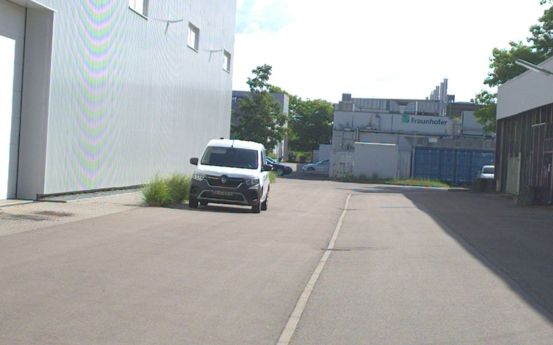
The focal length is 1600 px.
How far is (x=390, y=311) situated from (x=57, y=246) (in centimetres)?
746

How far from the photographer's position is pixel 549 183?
6745cm

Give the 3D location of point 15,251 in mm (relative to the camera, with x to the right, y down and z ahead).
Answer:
(-3373, 1016, 20770)

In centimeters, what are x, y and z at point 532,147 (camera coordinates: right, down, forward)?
(1206, -116, 7540)

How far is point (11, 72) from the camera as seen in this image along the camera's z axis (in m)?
34.9

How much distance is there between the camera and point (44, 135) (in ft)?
122

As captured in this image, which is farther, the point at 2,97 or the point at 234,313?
the point at 2,97

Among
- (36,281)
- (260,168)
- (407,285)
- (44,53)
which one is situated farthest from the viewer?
(260,168)

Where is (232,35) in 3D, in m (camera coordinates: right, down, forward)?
(-2.13, -6.57, 77.63)

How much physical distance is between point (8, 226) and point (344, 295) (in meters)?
9.81

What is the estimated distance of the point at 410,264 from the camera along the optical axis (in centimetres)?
2400

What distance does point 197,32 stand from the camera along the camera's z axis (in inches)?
2468

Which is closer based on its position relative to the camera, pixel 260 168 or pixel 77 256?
pixel 77 256

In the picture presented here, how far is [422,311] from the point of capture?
53.6 ft

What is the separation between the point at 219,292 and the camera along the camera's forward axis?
17272mm

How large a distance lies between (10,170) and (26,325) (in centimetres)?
2231

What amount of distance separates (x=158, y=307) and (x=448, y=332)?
281cm

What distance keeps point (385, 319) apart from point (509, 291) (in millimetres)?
4099

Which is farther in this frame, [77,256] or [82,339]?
[77,256]

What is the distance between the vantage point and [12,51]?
34766mm

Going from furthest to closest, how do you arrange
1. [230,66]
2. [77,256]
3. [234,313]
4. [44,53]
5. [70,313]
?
[230,66] > [44,53] > [77,256] > [234,313] > [70,313]

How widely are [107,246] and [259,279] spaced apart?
14.9ft

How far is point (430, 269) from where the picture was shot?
2272 cm
